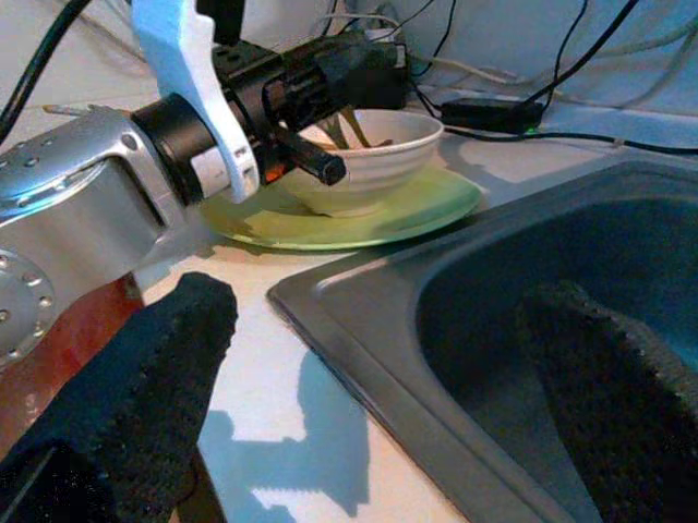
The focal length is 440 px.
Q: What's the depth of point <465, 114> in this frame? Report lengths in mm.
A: 601 mm
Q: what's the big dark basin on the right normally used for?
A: It's a sink, normally used for washing dishes and hands.
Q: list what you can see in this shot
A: A robot arm, a bowl with utensils in it, a plate, a sink, a countertop, some cables and two dark gripper fingers.
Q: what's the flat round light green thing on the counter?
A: It's a plate with a bowl sitting on it.
